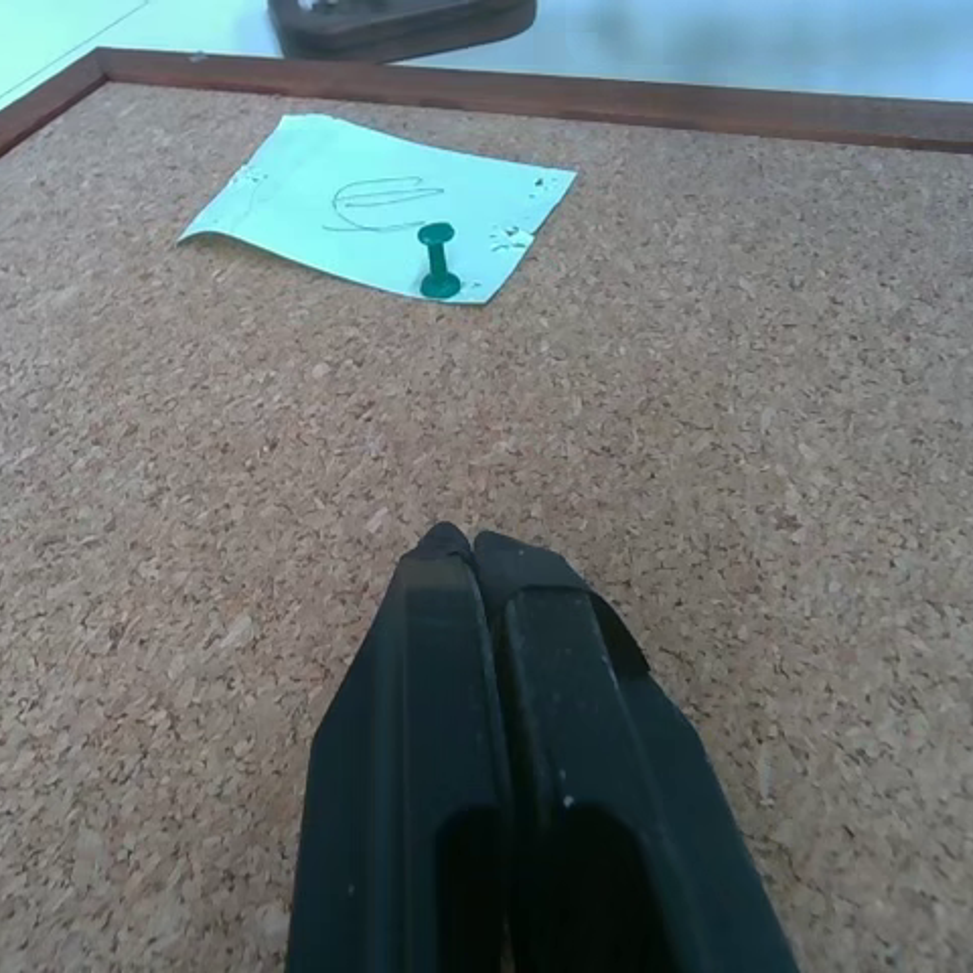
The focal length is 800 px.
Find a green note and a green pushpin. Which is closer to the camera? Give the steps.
Green note: pixel (373, 199), depth ≈ 17.6 cm
Green pushpin: pixel (440, 266), depth ≈ 15.0 cm
Depths: 15.0 < 17.6
Answer: green pushpin
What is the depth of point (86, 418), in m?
0.138
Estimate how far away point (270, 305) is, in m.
0.155
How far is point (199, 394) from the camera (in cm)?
14.0
